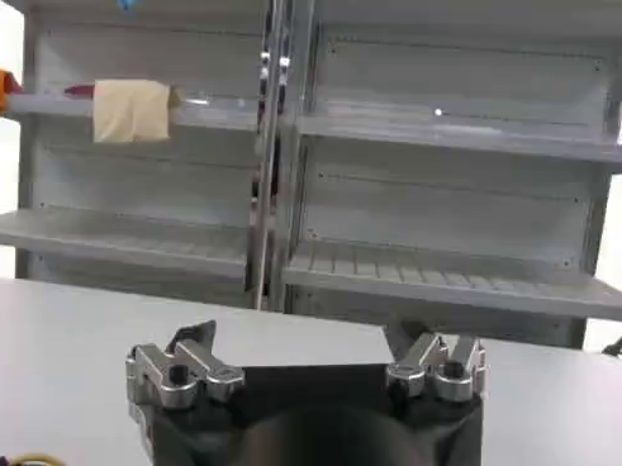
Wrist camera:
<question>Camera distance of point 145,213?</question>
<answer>It's 144.2 cm away.</answer>
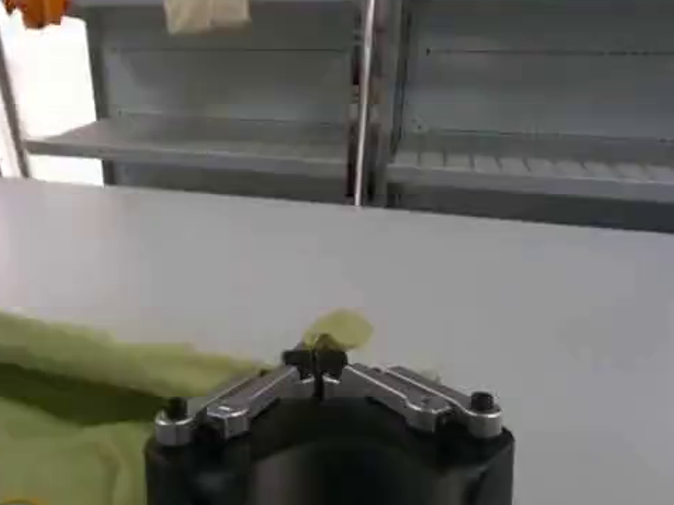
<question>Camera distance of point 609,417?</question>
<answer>It's 29.0 cm away.</answer>
